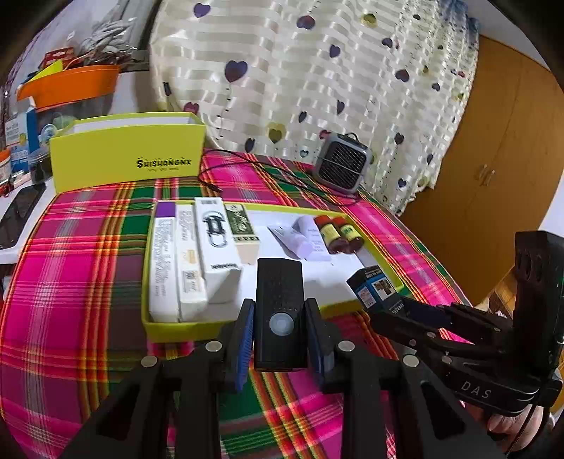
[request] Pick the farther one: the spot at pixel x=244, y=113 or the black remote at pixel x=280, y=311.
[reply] the spot at pixel x=244, y=113
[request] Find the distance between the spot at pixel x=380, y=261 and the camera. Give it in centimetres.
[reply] around 27.7 centimetres
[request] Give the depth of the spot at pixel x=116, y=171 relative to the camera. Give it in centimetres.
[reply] around 25.7 centimetres
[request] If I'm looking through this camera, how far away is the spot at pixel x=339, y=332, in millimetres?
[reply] around 89 millimetres
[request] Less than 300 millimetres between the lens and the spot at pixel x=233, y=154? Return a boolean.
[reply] false
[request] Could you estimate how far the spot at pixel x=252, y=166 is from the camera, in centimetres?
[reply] around 46.3 centimetres
